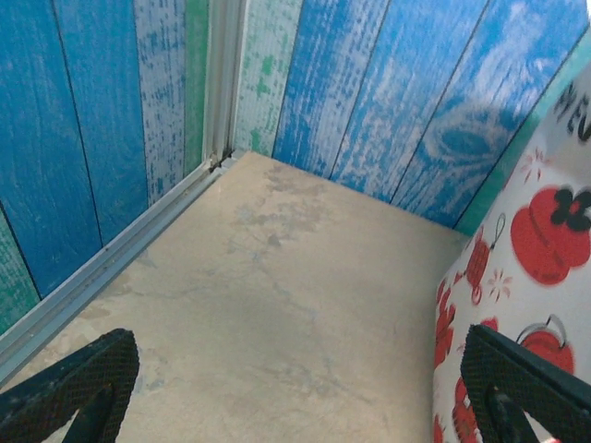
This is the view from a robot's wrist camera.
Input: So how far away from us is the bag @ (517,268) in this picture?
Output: About 219 millimetres.
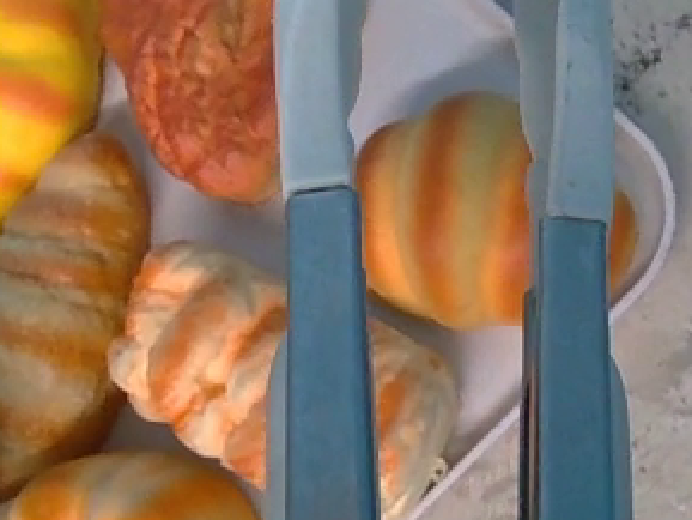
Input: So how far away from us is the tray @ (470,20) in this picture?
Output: About 317 millimetres.
